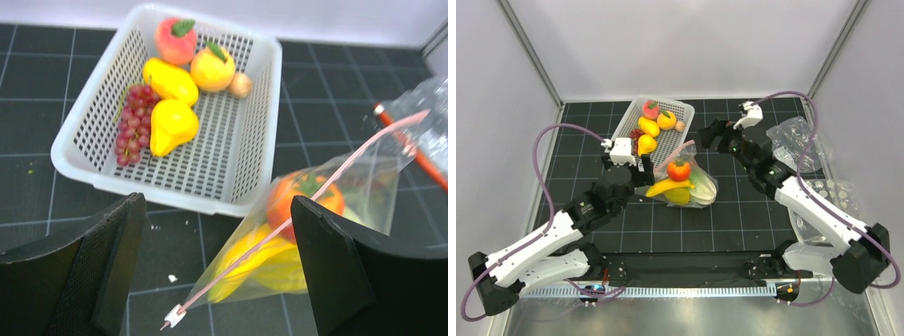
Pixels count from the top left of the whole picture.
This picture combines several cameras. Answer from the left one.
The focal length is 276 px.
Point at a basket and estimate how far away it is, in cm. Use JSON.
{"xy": [256, 140], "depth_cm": 41.6}
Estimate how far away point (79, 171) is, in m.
0.308
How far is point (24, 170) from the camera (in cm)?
39.9
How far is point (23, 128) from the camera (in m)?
0.429
